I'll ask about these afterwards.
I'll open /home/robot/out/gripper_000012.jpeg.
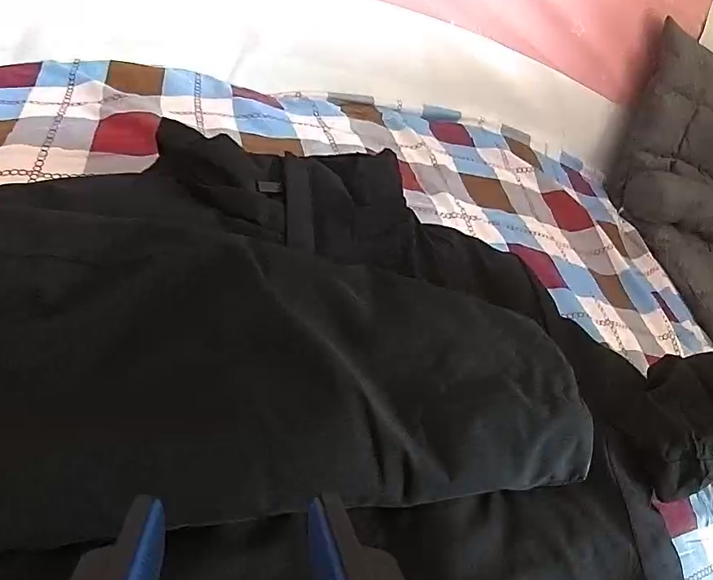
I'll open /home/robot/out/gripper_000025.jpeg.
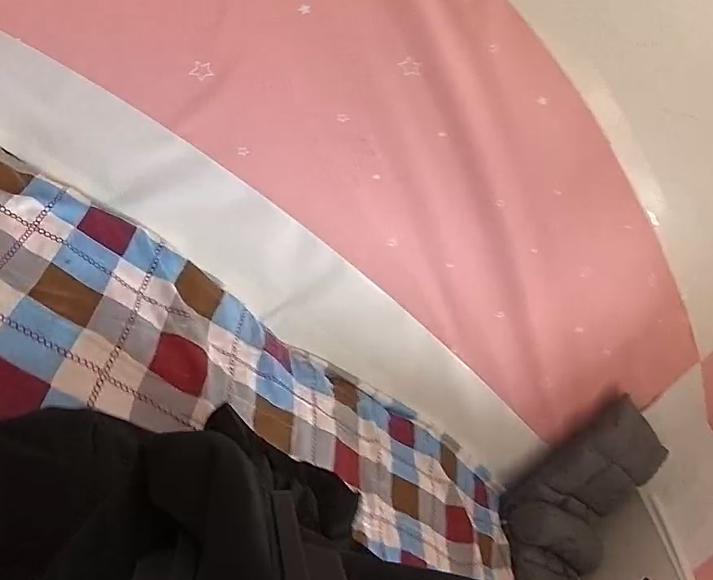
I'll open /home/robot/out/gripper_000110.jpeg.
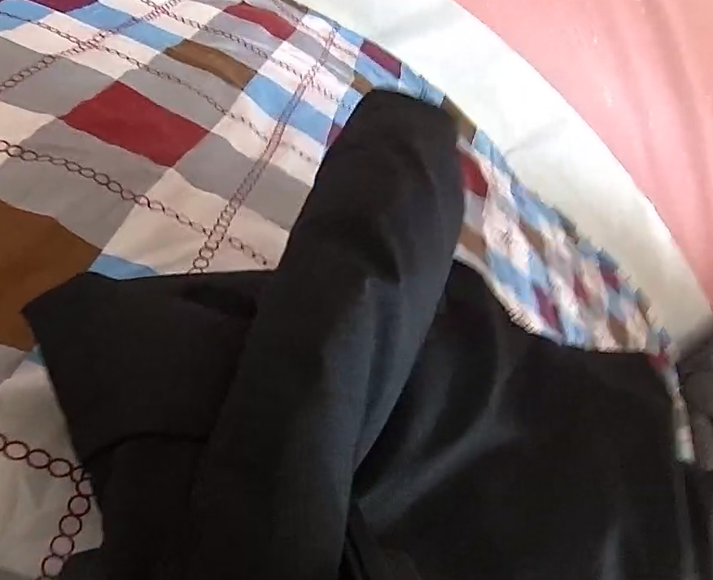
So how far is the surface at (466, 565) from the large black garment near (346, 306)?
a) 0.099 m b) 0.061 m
a) 0.099 m
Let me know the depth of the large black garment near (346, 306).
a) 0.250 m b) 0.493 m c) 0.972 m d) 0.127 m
d) 0.127 m
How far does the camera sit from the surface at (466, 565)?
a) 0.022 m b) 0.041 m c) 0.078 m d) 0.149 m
d) 0.149 m
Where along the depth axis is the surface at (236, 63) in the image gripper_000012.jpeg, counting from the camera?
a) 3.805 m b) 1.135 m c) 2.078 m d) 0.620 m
d) 0.620 m
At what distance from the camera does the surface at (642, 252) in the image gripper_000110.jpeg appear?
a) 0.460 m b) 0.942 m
b) 0.942 m
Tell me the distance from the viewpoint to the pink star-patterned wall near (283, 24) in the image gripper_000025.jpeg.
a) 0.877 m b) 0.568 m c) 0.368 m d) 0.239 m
b) 0.568 m
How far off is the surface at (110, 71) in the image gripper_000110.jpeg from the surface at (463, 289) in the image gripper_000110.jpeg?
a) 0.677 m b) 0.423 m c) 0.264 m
c) 0.264 m
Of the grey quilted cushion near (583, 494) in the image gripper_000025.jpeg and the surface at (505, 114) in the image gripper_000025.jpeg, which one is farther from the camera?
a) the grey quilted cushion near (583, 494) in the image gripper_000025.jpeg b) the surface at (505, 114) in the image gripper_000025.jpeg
a) the grey quilted cushion near (583, 494) in the image gripper_000025.jpeg
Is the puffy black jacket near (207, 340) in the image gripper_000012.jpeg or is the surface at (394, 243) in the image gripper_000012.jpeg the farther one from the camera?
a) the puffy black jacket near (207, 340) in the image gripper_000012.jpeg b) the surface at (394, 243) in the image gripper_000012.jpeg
b) the surface at (394, 243) in the image gripper_000012.jpeg
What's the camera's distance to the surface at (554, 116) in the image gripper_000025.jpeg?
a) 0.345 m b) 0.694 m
b) 0.694 m
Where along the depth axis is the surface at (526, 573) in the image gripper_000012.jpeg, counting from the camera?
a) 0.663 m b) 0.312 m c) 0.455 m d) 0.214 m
d) 0.214 m
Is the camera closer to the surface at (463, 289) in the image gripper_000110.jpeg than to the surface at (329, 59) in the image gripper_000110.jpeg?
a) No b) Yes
b) Yes
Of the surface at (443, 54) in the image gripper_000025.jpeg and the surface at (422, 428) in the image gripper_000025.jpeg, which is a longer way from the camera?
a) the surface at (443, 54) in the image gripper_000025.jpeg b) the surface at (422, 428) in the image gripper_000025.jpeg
b) the surface at (422, 428) in the image gripper_000025.jpeg
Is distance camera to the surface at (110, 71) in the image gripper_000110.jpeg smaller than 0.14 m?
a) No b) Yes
a) No
